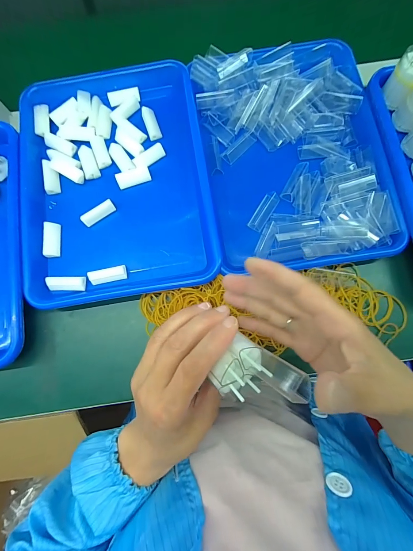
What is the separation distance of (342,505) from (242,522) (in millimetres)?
80

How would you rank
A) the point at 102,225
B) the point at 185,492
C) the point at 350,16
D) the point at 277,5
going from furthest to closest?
the point at 277,5 > the point at 350,16 > the point at 102,225 > the point at 185,492

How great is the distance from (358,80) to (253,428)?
0.487 m

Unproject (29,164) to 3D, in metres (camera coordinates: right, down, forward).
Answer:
(-0.244, -0.154, 0.371)

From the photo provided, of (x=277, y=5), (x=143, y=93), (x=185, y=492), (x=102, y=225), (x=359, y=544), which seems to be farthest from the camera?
(x=277, y=5)

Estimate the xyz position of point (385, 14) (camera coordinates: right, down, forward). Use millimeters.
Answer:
(366, -534, 549)

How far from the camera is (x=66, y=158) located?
37.9cm

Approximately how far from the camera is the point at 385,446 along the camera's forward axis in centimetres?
27.0

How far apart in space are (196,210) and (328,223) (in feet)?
0.573

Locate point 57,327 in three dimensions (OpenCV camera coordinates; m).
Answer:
(-0.194, 0.068, 0.349)

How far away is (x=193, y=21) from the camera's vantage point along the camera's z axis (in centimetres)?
66.8

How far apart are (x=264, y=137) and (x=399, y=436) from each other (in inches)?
14.84

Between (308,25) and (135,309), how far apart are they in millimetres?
736

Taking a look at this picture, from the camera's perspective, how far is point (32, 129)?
1.269ft

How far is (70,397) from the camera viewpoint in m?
0.344

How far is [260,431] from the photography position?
30.6cm

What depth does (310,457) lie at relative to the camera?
0.257 m

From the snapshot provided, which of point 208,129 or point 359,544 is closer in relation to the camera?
point 359,544

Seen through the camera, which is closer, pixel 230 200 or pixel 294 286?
pixel 294 286

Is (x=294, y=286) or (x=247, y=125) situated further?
(x=247, y=125)

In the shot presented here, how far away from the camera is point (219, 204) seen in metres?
0.374

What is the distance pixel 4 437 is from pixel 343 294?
782 millimetres

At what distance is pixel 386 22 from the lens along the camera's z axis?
1.842 ft
